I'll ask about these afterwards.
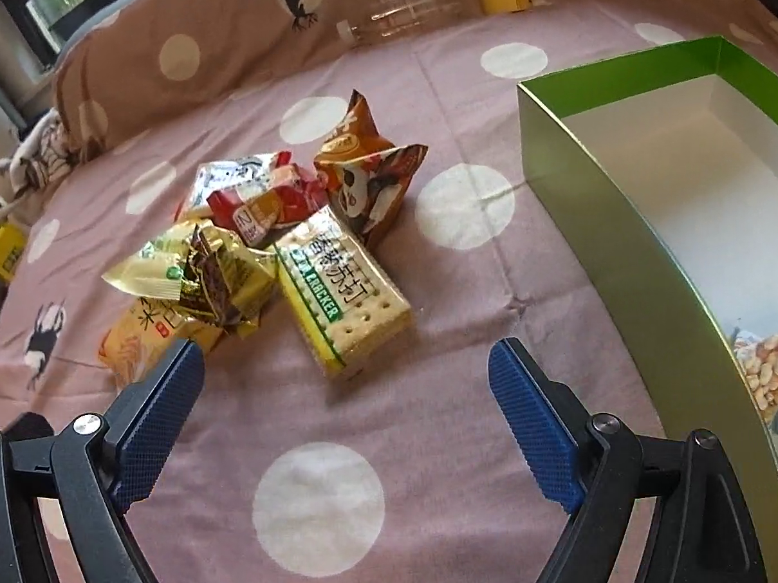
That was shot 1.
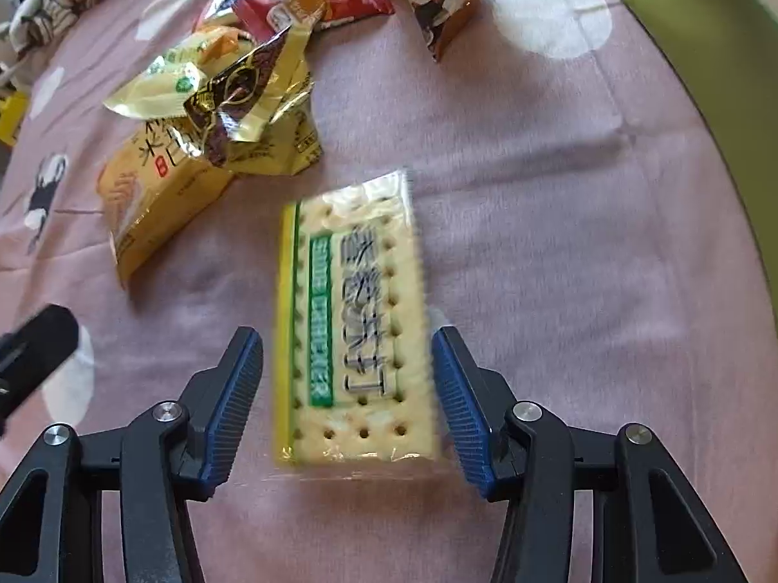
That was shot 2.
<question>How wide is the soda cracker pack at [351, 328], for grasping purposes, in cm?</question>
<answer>5.2</answer>
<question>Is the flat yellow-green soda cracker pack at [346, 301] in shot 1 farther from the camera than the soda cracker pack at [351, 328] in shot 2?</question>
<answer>Yes</answer>
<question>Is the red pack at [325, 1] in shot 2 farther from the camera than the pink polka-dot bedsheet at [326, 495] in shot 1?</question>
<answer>Yes</answer>
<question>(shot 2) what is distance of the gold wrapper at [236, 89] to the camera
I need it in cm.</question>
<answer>15.8</answer>
